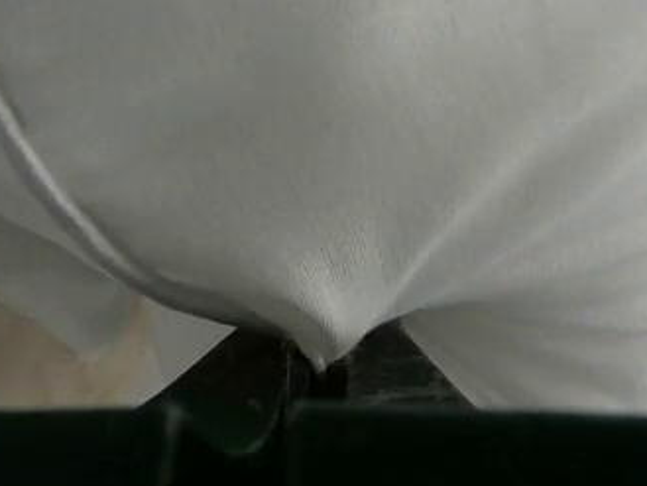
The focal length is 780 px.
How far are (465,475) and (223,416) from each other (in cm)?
4.9

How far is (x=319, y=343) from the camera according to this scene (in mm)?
101

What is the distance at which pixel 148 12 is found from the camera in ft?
0.390

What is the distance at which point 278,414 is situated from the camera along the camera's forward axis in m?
0.079

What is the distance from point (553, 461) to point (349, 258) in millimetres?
86

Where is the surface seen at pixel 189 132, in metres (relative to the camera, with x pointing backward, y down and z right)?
(-0.122, -0.017, -0.021)

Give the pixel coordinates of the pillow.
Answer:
(441, 8)

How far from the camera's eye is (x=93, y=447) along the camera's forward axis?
3.6 centimetres

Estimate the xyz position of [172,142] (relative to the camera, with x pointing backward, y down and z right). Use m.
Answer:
(-0.123, -0.016, -0.024)

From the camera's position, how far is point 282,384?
89 mm

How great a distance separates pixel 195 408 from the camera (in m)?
0.082

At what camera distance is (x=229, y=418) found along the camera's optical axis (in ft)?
0.255

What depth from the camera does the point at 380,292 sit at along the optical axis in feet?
0.386
